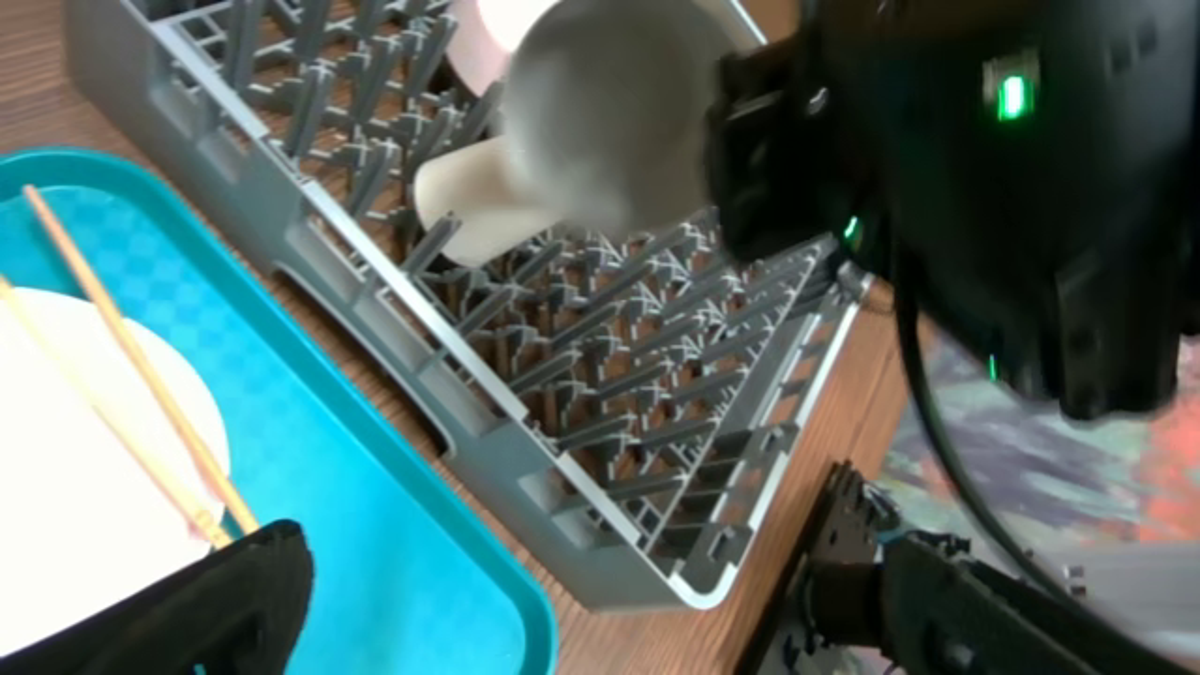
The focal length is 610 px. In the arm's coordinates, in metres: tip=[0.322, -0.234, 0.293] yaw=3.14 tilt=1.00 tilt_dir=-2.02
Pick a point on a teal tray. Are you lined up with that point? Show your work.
Teal tray: at (426, 608)
Going straight down, the gripper lands at: (290, 582)
Gap right in the picture ≈ 0.077 m
Gap up in the picture ≈ -0.012 m
Picture right, in the arm's axes = (cos(yaw), sin(yaw)) = (cos(3.14), sin(3.14)) = (-1.000, 0.002)
Picture up, in the arm's axes = (-sin(yaw), cos(yaw)) = (-0.002, -1.000)
Move = gap right × picture right + gap up × picture up = 0.077 × (-1.000, 0.002) + (-0.012) × (-0.002, -1.000) = (-0.077, 0.012) m
Goal = tip + move = (0.322, -0.234) + (-0.077, 0.012) = (0.245, -0.222) m
Length of the move = √((-0.077)² + 0.012²) = 0.078 m
Lined up (within 0.02 m)? 0.078 ≥ 0.02, so no
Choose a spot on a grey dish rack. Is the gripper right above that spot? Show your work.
Grey dish rack: at (610, 364)
Going straight down, the gripper lands at: (290, 582)
Gap right in the picture ≈ 0.201 m
Gap up in the picture ≈ 0.165 m
Picture right, in the arm's axes = (cos(yaw), sin(yaw)) = (cos(3.14), sin(3.14)) = (-1.000, 0.002)
Picture up, in the arm's axes = (-sin(yaw), cos(yaw)) = (-0.002, -1.000)
Move = gap right × picture right + gap up × picture up = 0.201 × (-1.000, 0.002) + 0.165 × (-0.002, -1.000) = (-0.201, -0.165) m
Goal = tip + move = (0.322, -0.234) + (-0.201, -0.165) = (0.121, -0.399) m
Length of the move = √((-0.201)² + (-0.165)²) = 0.260 m
Lined up (within 0.02 m)? 0.260 ≥ 0.02, so no
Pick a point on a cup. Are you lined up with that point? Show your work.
Cup: at (589, 165)
Going straight down, the gripper lands at: (290, 582)
Gap right in the picture ≈ 0.079 m
Gap up in the picture ≈ 0.199 m
Picture right, in the arm's axes = (cos(yaw), sin(yaw)) = (cos(3.14), sin(3.14)) = (-1.000, 0.002)
Picture up, in the arm's axes = (-sin(yaw), cos(yaw)) = (-0.002, -1.000)
Move = gap right × picture right + gap up × picture up = 0.079 × (-1.000, 0.002) + 0.199 × (-0.002, -1.000) = (-0.079, -0.199) m
Goal = tip + move = (0.322, -0.234) + (-0.079, -0.199) = (0.243, -0.433) m
Length of the move = √((-0.079)² + (-0.199)²) = 0.214 m
Lined up (within 0.02 m)? 0.214 ≥ 0.02, so no
